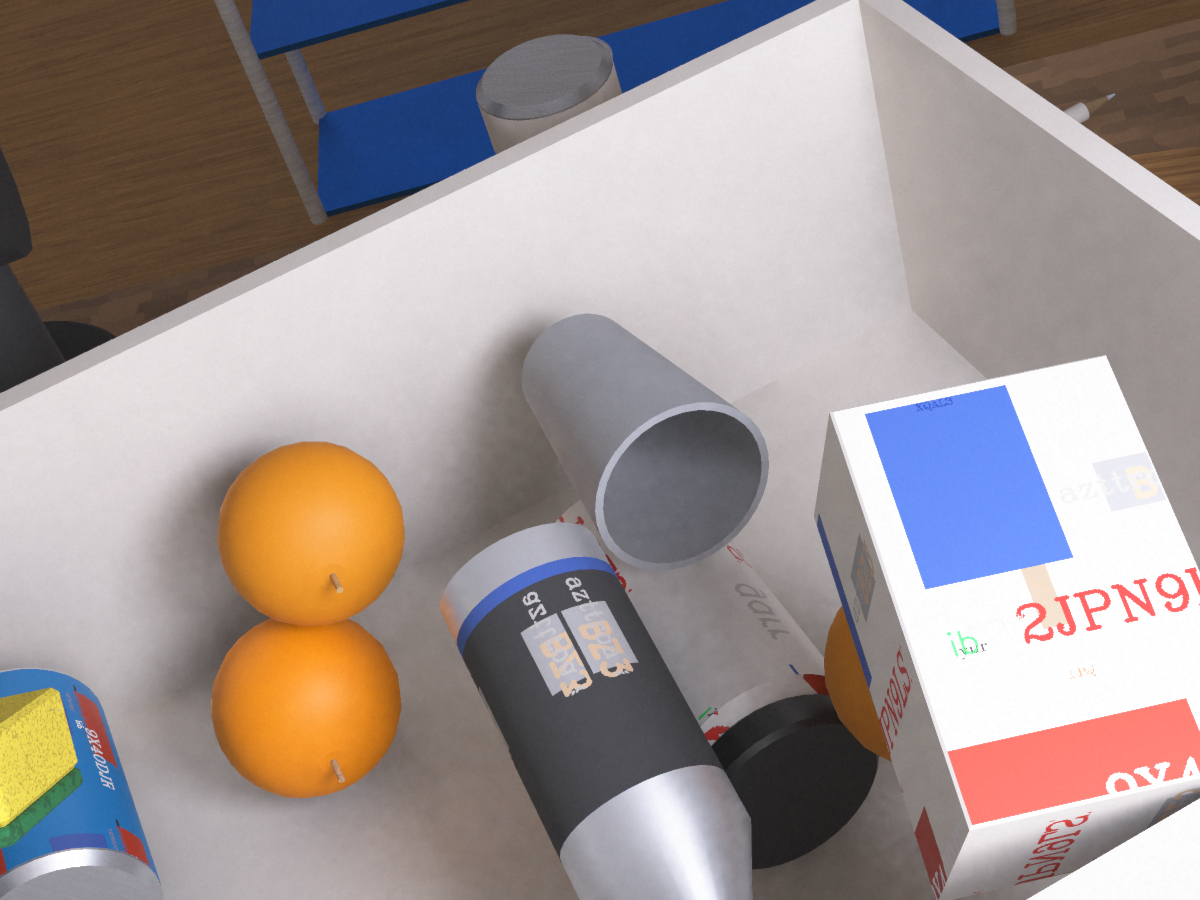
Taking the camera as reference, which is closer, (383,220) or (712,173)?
(383,220)

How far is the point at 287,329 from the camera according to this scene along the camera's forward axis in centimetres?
71.1

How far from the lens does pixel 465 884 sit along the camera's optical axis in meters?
0.680

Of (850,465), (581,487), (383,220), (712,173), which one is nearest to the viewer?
(850,465)

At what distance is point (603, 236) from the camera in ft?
2.462

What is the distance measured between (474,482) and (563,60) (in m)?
0.207

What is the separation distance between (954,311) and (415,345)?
0.239m

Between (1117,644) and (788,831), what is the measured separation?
0.206 m

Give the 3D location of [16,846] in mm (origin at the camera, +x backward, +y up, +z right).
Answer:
(-649, -141, -207)

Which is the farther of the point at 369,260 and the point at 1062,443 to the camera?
the point at 369,260

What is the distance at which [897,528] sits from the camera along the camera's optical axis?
0.477m

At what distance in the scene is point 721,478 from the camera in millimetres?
678

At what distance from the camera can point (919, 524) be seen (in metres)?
0.478

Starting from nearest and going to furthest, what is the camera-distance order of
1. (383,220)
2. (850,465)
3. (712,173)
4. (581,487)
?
(850,465) < (581,487) < (383,220) < (712,173)

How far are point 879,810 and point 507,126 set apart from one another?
0.361 metres

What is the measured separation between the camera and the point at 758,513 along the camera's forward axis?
77.9 cm

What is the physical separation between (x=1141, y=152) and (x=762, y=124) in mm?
247

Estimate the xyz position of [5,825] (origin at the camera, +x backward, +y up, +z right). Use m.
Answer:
(-0.547, -0.112, -0.178)

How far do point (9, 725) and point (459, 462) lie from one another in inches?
10.52

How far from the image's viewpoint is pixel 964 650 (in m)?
0.459

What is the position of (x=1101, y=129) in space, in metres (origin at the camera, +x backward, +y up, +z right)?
(-0.919, 0.161, 0.252)

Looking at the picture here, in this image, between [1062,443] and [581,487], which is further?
[581,487]

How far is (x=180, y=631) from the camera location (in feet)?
2.535
